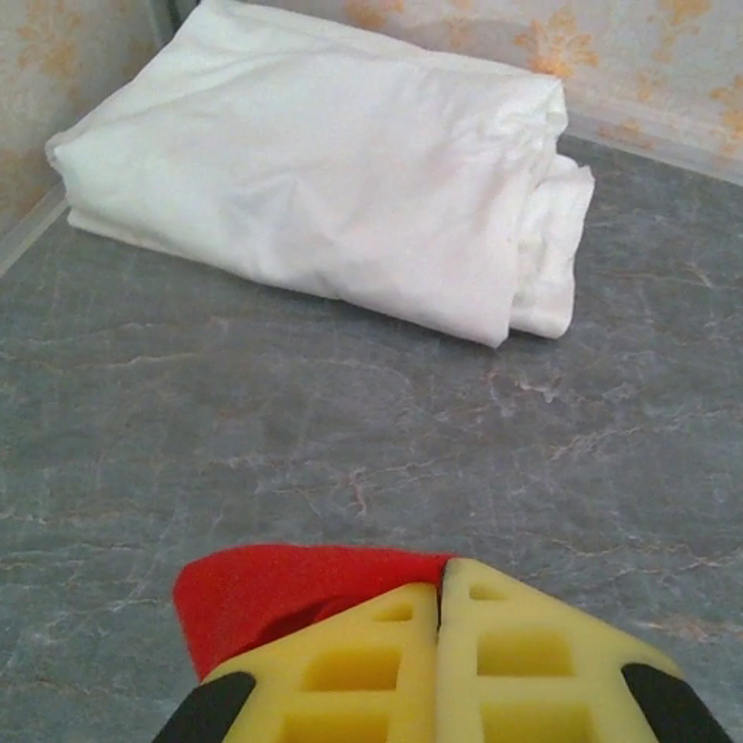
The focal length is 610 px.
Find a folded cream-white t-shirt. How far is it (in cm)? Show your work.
Location: (332, 171)
Endpoints: (102, 103), (583, 227)
Size in pixels = sqrt((583 - 102)^2 + (227 - 103)^2) = 497 px
Physical size: about 28.7 cm
Distance from the camera = focal length * physical size / size in pixels = 610 * 28.7 / 497 = 35.2 cm
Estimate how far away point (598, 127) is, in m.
0.447
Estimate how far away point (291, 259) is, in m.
0.317
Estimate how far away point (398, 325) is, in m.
0.330
